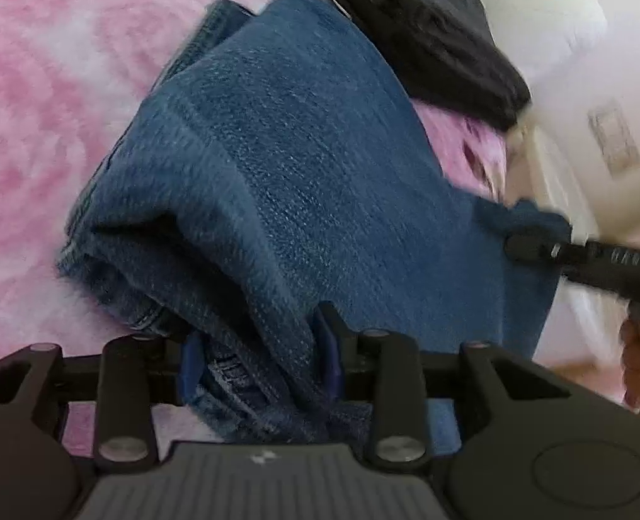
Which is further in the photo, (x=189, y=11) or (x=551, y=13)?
(x=551, y=13)

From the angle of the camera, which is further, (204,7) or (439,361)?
(204,7)

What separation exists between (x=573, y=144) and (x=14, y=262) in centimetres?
107.4

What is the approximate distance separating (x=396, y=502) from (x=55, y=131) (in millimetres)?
191

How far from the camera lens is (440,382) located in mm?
97

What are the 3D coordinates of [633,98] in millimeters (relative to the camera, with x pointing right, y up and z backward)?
(696, 323, -817)

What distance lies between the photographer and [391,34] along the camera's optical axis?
1.222 ft

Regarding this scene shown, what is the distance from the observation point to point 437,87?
0.43 metres

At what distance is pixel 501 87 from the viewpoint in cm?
48.0

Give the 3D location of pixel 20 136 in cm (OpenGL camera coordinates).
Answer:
(-12.3, 4.9, -16.1)

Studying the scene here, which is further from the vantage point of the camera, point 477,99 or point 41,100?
point 477,99

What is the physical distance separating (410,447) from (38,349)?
3.01 inches

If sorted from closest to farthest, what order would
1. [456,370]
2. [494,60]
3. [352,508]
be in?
1. [352,508]
2. [456,370]
3. [494,60]

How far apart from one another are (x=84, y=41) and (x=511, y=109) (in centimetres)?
49.3

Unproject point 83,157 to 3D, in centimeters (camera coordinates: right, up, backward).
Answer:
(-10.1, 4.3, -18.1)

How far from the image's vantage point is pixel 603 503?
4.9 cm

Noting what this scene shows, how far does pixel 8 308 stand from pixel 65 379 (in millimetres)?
88

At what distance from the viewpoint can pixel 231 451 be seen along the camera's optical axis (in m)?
0.06

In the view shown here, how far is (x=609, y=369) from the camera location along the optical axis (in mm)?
734

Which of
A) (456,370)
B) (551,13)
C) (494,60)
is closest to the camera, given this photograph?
(456,370)

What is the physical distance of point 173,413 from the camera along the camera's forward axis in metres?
0.17

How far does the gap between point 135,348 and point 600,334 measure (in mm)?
801

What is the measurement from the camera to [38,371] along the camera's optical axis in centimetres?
7.8
